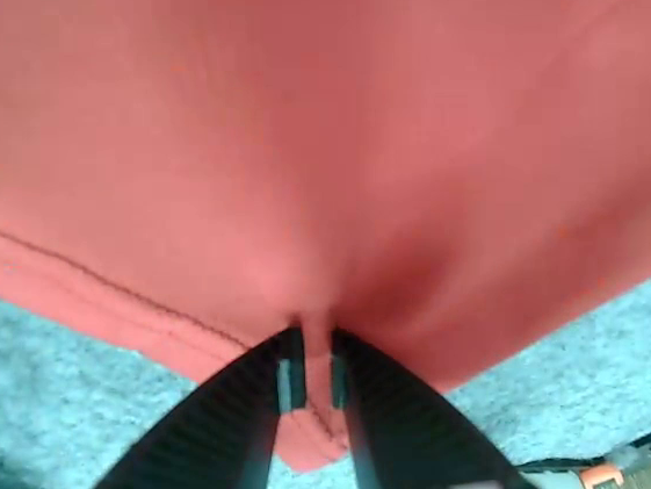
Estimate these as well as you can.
the red shirt at pixel (313, 151) distance from lens: 0.100 m
the spot at pixel (485, 210) distance from lens: 0.115 m
the spot at pixel (472, 295) depth from viewpoint: 0.133 m
camera-to-spot at pixel (367, 347) distance: 0.122 m
the spot at pixel (593, 450) camera distance: 0.232 m
camera depth of the spot at pixel (84, 170): 0.094 m
